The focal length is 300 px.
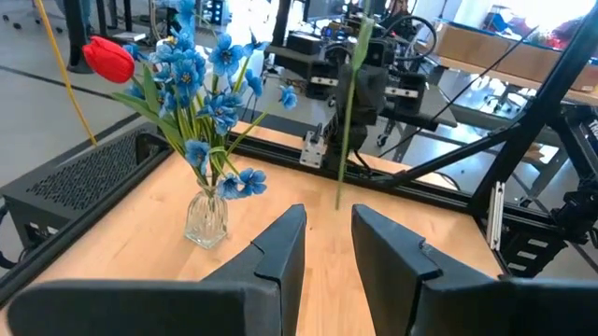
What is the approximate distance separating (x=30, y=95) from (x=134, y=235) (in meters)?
3.151

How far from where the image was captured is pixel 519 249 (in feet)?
2.580

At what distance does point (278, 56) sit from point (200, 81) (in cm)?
104.4

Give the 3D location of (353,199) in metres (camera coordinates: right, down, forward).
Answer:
(0.122, 0.064, 0.709)

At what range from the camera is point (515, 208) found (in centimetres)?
78.3

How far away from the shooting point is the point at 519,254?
80.5cm

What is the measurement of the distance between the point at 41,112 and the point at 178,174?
8.746 ft

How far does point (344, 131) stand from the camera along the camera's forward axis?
0.603 metres

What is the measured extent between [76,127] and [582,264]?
4.168 metres

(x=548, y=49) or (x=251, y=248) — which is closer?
(x=251, y=248)

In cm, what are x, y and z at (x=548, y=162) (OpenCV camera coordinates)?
(216.7, -7.9, 262.1)

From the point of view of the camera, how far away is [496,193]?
0.708 meters

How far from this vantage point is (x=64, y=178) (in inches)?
37.07

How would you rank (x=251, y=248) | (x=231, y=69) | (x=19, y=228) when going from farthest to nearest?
1. (x=19, y=228)
2. (x=231, y=69)
3. (x=251, y=248)

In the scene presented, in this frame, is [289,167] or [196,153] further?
[289,167]

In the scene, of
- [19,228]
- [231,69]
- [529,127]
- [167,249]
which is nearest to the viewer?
[231,69]

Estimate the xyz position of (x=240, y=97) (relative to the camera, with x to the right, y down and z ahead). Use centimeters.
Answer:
(-6.9, -8.4, 34.2)

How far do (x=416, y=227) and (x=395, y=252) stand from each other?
25.71 inches

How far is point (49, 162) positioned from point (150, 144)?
6.087 ft

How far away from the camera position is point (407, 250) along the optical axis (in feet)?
0.231

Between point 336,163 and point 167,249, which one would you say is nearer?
point 167,249

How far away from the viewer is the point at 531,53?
2.138m

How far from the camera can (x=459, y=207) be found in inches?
30.10
